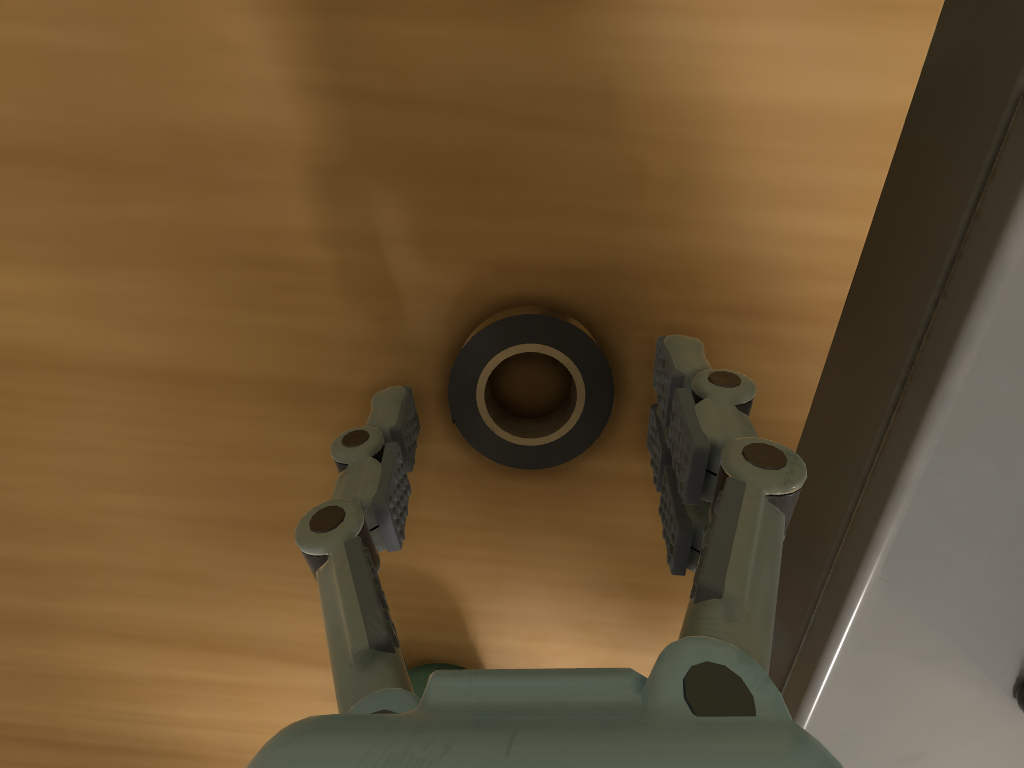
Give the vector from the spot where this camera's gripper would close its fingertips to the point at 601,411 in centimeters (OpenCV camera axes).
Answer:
(2.7, 0.2, 1.4)

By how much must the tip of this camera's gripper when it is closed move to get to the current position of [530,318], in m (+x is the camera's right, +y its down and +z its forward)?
(0.000, -0.032, 0.004)

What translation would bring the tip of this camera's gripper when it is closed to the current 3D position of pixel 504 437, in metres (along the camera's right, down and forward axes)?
(-0.010, 0.012, 0.019)

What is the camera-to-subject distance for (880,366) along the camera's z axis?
21.6 centimetres

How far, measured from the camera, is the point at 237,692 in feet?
0.803

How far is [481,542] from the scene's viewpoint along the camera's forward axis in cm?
20.4

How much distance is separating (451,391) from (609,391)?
59 mm

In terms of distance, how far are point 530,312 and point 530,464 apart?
0.060 metres

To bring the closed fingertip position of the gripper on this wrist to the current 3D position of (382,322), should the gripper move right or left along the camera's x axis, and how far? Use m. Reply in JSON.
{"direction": "left", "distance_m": 0.059}

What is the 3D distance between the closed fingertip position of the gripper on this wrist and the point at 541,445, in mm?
25

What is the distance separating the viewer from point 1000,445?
0.190 metres

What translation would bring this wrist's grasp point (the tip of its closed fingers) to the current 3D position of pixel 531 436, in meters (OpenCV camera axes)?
(0.001, 0.012, 0.021)

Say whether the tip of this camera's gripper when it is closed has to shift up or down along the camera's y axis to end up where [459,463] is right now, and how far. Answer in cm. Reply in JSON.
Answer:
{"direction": "down", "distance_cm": 2.7}

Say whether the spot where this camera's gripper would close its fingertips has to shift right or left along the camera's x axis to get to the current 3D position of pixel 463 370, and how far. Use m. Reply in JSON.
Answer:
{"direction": "left", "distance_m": 0.025}

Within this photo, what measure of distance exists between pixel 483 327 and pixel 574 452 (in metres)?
0.060

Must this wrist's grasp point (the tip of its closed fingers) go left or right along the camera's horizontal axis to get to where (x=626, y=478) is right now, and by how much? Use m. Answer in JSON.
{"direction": "right", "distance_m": 0.045}

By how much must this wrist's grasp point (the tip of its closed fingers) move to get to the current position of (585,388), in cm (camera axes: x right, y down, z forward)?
(2.0, -0.7, 1.2)

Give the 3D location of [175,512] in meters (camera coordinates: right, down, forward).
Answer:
(-0.162, 0.062, 0.205)

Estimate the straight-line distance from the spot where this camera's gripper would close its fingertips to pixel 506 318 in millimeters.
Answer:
33

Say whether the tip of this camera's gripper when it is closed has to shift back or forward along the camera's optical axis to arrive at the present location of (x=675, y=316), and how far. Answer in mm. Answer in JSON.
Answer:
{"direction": "forward", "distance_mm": 21}
